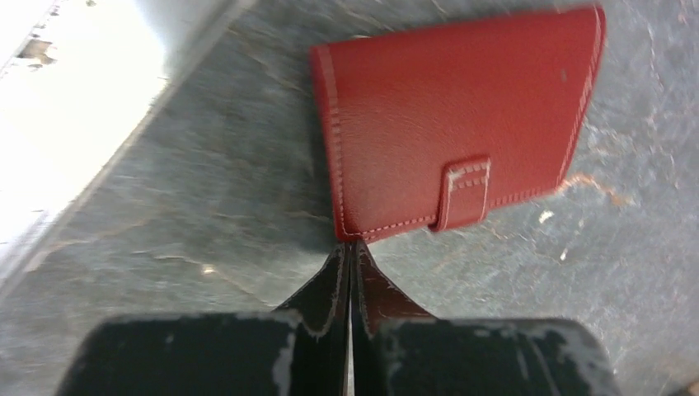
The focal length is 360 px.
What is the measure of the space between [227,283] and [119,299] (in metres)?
0.04

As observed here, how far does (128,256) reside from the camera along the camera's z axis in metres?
0.12

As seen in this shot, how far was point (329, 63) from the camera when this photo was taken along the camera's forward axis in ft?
0.36

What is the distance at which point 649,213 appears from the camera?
0.26 meters

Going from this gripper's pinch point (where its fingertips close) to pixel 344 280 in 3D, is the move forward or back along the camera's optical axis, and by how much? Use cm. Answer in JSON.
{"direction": "back", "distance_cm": 5.1}

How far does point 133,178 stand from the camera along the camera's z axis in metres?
0.11

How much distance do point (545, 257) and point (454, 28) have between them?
16.4 centimetres

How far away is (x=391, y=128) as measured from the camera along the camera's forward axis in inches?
4.96

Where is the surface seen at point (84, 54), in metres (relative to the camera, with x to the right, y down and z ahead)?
(-0.069, -0.037, 0.090)

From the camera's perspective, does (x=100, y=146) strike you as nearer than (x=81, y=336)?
Yes

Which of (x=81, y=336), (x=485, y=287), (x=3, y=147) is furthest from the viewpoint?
(x=485, y=287)

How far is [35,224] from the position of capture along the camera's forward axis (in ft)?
0.34

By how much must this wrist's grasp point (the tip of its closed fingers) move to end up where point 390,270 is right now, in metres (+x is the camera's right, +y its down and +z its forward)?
(0.019, 0.015, 0.021)

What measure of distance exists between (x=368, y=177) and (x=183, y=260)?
7.2cm

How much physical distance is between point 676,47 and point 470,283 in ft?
0.55

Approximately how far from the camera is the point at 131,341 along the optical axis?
0.105 ft

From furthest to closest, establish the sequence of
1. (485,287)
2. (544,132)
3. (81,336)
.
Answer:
(485,287), (544,132), (81,336)

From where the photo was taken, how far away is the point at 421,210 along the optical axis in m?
0.15

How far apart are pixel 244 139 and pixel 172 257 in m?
0.05

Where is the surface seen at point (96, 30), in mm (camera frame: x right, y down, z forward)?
(-65, -43, 89)

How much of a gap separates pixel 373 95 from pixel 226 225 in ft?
0.22

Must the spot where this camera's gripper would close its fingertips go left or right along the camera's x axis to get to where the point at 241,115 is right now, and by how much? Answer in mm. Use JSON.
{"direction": "left", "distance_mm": 34}

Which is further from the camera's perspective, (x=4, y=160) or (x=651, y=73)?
(x=651, y=73)

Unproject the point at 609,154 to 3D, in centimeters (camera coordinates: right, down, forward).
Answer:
(14.7, -2.6, 20.4)

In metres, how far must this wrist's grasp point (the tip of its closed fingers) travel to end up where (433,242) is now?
0.05

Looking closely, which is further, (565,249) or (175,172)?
(565,249)

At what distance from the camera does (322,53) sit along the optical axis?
108 mm
